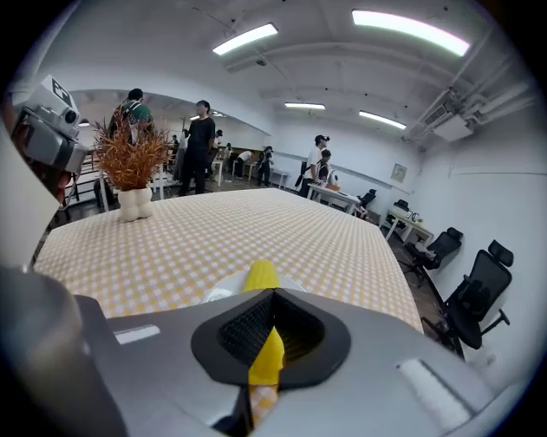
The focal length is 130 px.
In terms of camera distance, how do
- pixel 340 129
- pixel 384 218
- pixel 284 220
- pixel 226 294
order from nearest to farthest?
pixel 226 294 → pixel 284 220 → pixel 384 218 → pixel 340 129

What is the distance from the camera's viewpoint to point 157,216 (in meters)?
0.299

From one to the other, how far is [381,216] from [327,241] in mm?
4824

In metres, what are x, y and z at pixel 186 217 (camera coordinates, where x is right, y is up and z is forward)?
(-0.247, 0.005, 0.334)

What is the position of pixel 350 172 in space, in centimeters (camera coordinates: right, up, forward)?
(262.6, 156.4, 395.6)

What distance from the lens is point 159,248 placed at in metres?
0.205

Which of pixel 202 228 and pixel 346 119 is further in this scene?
pixel 346 119

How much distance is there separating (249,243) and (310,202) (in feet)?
2.096

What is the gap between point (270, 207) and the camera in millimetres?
561

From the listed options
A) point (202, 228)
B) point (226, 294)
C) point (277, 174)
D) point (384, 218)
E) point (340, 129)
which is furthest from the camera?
point (277, 174)

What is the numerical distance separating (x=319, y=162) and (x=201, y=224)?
236.5cm

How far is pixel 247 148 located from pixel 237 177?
1.389 meters

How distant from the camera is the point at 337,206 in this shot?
4.245 m

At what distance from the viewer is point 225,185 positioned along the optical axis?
12.425 ft

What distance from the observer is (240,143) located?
515.7cm

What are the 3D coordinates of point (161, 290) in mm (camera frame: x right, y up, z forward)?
(-160, -101, 138)

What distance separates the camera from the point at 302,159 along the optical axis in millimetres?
4592

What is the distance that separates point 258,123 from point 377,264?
503.7cm

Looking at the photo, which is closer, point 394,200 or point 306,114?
point 394,200

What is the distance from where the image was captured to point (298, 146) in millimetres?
4496

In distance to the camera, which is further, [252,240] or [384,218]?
[384,218]

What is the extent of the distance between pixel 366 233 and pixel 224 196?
684mm

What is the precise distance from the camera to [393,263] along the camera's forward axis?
33.5 centimetres
